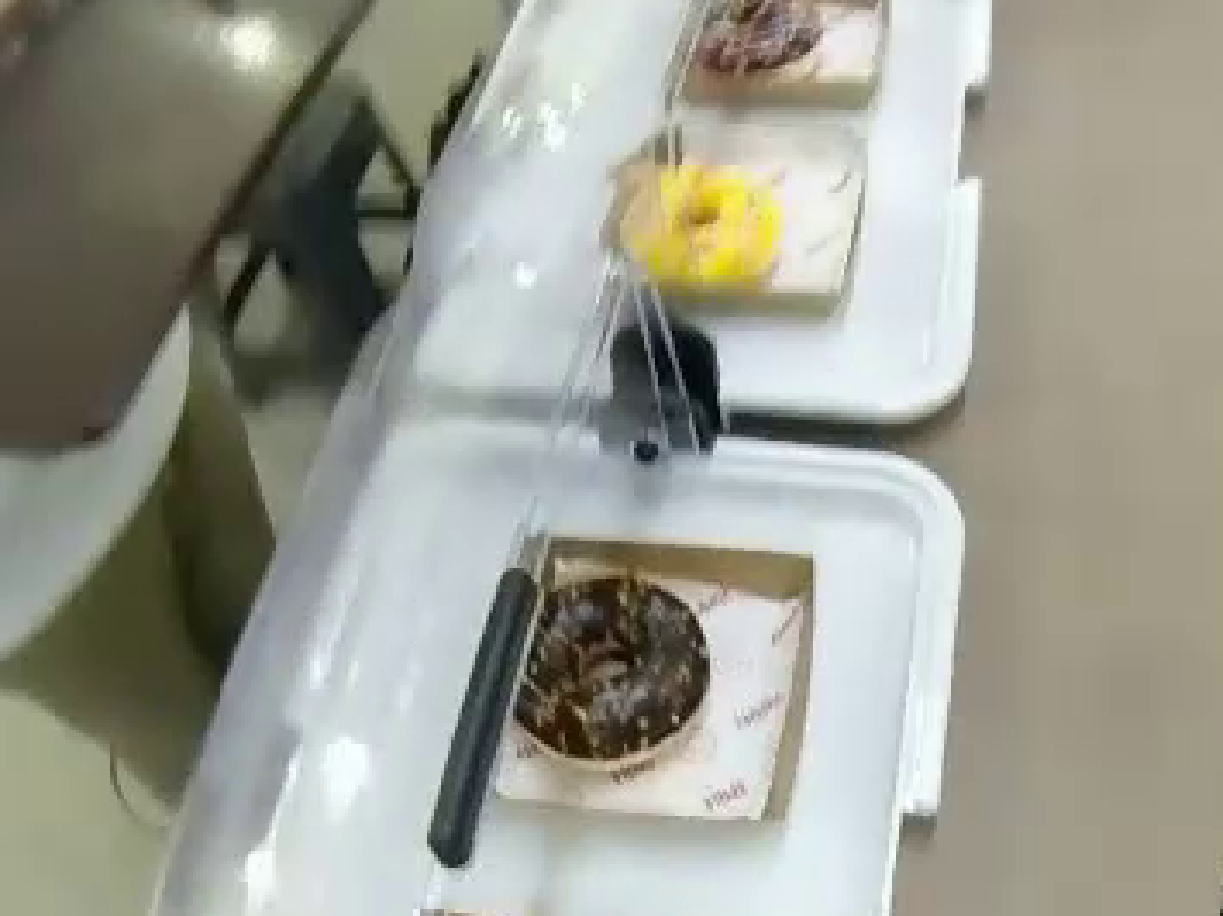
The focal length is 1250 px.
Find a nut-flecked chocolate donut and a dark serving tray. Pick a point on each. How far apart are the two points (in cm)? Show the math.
Nut-flecked chocolate donut: at (614, 680), depth ≈ 55.2 cm
Dark serving tray: at (132, 60), depth ≈ 56.4 cm
Offset in the image plane ≈ 41.2 cm
Depth offset = 56.4 - 55.2 = 1.2 cm
Straight-line distance = √(offset in the image plane² + depth offset²) = √(41.2² + 1.2²) = 41.2 cm
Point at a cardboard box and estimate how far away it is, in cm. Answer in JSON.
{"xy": [835, 77], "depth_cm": 74.9}
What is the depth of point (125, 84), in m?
0.555
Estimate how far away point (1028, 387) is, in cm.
69.2
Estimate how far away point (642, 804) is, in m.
0.542
